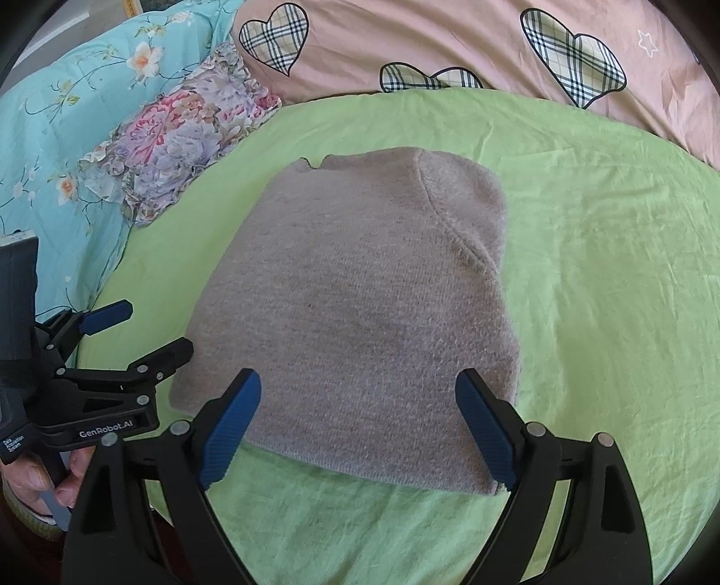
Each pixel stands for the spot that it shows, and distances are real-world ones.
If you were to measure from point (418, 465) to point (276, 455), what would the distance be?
3.77 inches

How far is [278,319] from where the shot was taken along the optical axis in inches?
6.78

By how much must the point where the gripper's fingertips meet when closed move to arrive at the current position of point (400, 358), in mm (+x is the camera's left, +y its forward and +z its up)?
(-22, 23, 3)

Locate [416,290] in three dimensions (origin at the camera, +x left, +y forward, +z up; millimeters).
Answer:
(-33, 160, 5)

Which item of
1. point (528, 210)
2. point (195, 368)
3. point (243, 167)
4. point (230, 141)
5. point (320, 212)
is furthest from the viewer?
point (230, 141)

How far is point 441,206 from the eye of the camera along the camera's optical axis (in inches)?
7.82

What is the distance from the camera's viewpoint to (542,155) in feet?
0.92

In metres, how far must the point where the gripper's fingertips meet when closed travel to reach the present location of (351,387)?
0.03

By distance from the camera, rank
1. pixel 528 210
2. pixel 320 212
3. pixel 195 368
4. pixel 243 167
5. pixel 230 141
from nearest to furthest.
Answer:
pixel 195 368 → pixel 320 212 → pixel 528 210 → pixel 243 167 → pixel 230 141

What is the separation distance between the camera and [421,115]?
0.37 m

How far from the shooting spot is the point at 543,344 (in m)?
0.17

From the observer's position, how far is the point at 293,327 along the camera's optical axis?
169 mm

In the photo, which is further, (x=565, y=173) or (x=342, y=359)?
(x=565, y=173)

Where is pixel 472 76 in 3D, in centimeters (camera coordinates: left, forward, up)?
(-20.5, 35.2, 39.8)

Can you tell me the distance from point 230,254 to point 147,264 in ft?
0.90

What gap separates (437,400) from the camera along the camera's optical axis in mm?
141

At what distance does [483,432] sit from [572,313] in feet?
0.55

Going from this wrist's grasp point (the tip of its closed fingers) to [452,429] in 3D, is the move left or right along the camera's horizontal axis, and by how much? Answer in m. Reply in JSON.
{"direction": "right", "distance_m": 0.049}

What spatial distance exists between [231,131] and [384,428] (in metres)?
0.65

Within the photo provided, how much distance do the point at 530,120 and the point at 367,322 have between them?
42.5cm

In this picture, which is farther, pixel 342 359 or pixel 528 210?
pixel 528 210

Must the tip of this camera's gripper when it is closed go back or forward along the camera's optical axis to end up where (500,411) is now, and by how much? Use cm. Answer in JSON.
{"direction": "back", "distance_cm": 4.9}

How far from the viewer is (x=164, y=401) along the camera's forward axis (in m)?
0.20

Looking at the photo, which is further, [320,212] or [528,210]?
[528,210]

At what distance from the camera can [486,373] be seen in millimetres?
134

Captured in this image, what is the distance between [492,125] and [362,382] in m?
0.40

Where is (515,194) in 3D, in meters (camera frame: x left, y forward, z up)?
(-0.176, 0.263, 0.117)
